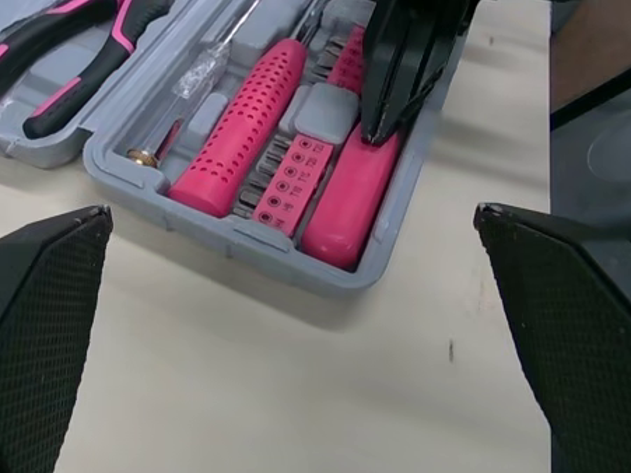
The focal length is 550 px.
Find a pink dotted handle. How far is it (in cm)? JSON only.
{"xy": [209, 184], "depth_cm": 19.4}
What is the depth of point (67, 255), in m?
0.080
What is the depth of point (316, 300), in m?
0.179
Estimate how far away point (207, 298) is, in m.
0.179
